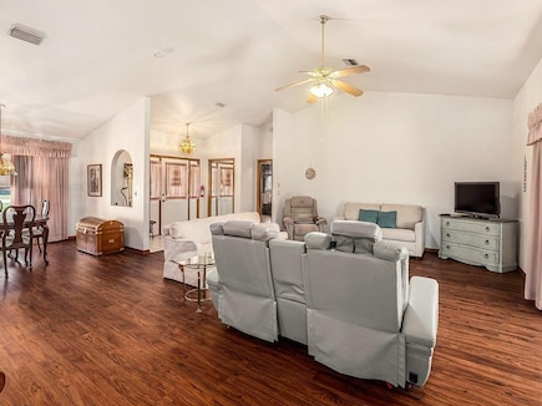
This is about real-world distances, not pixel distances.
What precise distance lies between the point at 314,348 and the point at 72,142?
24.6 feet

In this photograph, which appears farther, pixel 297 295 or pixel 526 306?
pixel 526 306

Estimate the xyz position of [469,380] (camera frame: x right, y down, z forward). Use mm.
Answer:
(1394, 1241, 2297)

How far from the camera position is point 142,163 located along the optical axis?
5.82 m

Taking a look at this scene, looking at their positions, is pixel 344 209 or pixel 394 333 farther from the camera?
pixel 344 209

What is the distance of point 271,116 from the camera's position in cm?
805

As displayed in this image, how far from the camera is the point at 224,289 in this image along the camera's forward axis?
2.92m

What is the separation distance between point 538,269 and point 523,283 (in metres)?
1.09

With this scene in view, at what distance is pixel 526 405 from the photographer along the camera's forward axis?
2.06m

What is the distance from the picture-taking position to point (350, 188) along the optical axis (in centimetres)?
710

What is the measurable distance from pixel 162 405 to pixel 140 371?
1.45 ft

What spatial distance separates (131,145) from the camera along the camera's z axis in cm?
604

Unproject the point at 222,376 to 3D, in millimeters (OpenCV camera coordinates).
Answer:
(-348, 1231, 2306)

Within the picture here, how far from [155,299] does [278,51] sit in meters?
3.82

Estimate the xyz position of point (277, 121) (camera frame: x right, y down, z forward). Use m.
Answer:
(0.15, -1.98, 7.47)

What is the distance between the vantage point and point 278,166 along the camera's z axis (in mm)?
7521

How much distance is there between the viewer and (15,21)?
3071 mm

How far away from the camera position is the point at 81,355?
257cm

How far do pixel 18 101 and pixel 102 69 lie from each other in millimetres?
1853

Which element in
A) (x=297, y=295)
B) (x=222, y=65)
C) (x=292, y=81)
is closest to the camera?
(x=297, y=295)

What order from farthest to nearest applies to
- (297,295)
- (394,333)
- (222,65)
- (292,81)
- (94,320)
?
(292,81) → (222,65) → (94,320) → (297,295) → (394,333)

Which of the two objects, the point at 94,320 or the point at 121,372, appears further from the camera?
the point at 94,320

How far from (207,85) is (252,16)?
6.90ft
